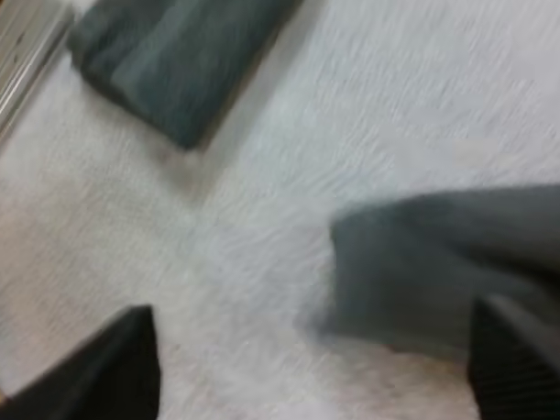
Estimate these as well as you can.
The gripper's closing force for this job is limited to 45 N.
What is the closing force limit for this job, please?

It is 45 N.

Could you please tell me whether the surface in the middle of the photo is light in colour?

Yes, it is light.

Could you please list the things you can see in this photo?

There are two dark greyish-green cloths on a pale surface, dark gripper fingers at the bottom, and part of a ridged object at the top left.

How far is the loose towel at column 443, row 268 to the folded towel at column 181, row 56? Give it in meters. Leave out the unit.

0.198

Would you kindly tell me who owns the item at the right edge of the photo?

Sorry, the photo can't show that.

